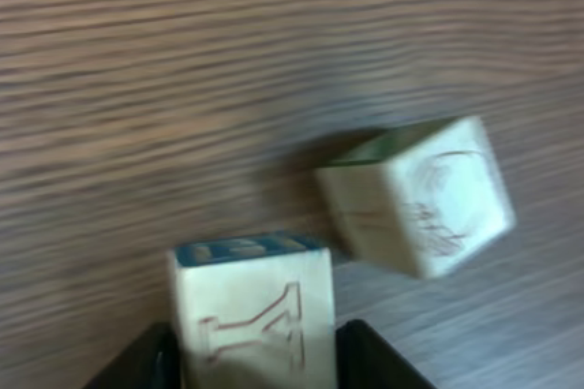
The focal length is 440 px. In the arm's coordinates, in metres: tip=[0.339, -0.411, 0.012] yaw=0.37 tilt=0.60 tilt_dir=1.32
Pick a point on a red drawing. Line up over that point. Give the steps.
Red drawing: at (272, 329)
Going straight down, the gripper lands at: (259, 344)
Offset right in the image: about -0.002 m
Offset up in the image: about 0.006 m
Image right, in the arm's axes = (cos(yaw), sin(yaw)) = (cos(0.37), sin(0.37)) = (0.932, 0.362)
Image up, in the arm's axes = (-sin(yaw), cos(yaw)) = (-0.362, 0.932)
Move = offset right * image right + offset up * image up = -0.002 * (0.932, 0.362) + 0.006 * (-0.362, 0.932) = (-0.004, 0.005) m
Target = tip + move = (0.339, -0.411) + (-0.004, 0.005) = (0.335, -0.406) m
Distance to move = sqrt((-0.004)^2 + 0.005^2) = 0.006 m
Lined up already (within 0.02 m)? 0.006 < 0.02, so yes
